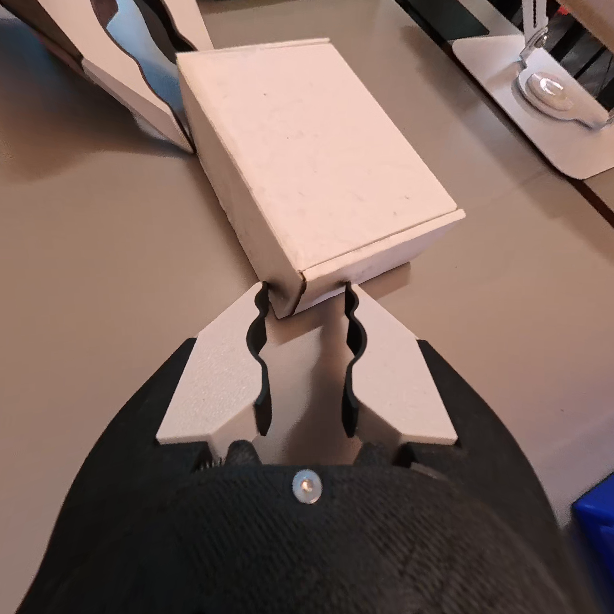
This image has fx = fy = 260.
Seen from the camera, the spot at (548, 446) lies at a depth of 16 cm.
The z-distance from the camera to the spot at (243, 336) is 9 cm.
Between the spot at (182, 133) and the spot at (279, 582), the one that comes first in depth is the spot at (279, 582).
Relative to the camera, the spot at (524, 517) sits at a depth of 5 cm.
From the lens, the spot at (101, 0) is about 17 cm away.
